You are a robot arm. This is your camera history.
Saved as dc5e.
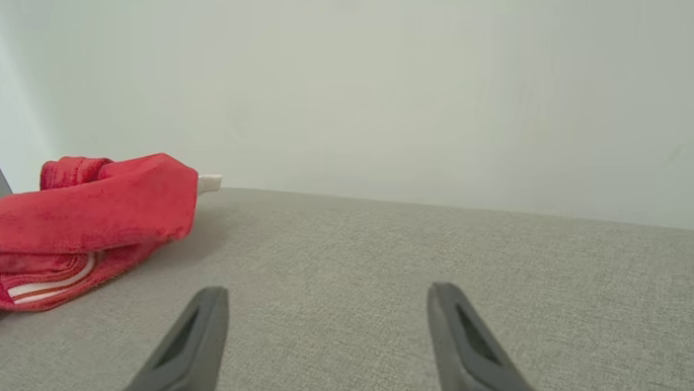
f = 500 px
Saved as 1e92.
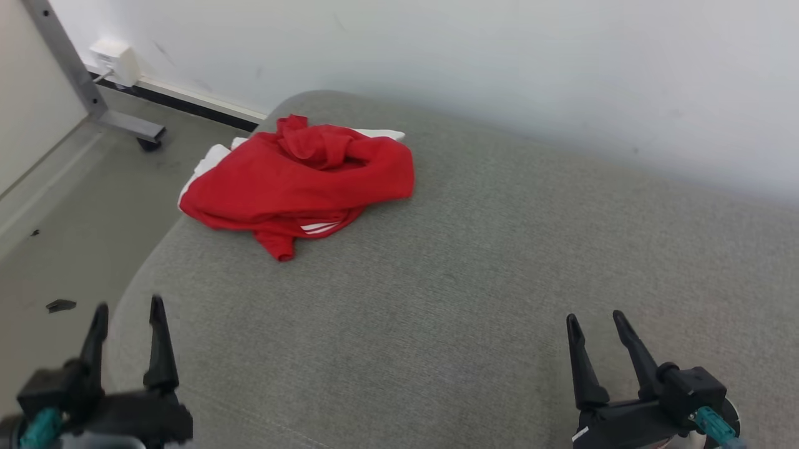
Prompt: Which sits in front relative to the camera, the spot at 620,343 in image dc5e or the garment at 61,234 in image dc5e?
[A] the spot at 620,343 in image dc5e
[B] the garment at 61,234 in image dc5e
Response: A

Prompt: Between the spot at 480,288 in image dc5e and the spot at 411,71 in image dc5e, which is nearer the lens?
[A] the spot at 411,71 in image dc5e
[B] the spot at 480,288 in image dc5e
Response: B

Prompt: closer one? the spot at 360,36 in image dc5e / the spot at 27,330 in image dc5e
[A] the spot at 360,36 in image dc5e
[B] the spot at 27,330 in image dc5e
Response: B

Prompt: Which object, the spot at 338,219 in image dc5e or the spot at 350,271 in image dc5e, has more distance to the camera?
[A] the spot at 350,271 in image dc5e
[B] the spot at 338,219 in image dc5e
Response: B

